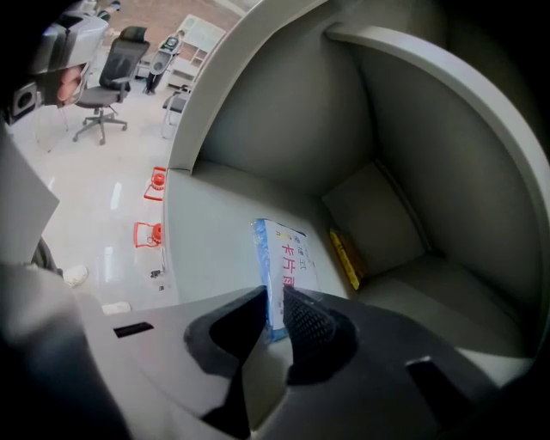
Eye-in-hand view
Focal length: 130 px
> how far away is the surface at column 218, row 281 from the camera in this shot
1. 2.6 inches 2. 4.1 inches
2. 4.1 inches
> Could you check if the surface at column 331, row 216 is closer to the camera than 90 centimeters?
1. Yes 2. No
1. Yes
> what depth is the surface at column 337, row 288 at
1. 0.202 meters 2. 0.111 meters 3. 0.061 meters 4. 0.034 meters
1. 0.202 meters
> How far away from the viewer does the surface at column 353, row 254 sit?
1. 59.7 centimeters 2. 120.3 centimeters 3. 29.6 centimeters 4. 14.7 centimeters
3. 29.6 centimeters
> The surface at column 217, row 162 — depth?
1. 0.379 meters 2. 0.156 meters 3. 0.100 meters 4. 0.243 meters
2. 0.156 meters
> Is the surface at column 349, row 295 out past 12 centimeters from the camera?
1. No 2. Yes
2. Yes
